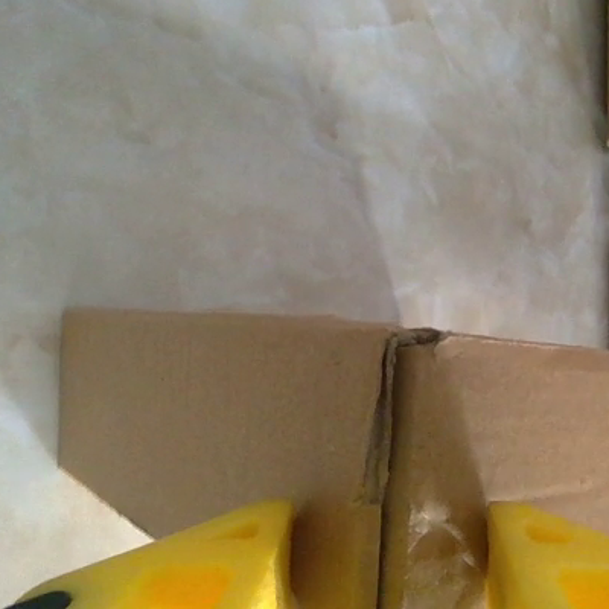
[request] Do you know how far the fingertips are from the box near (392, 431)?
[reply] 2.2 centimeters
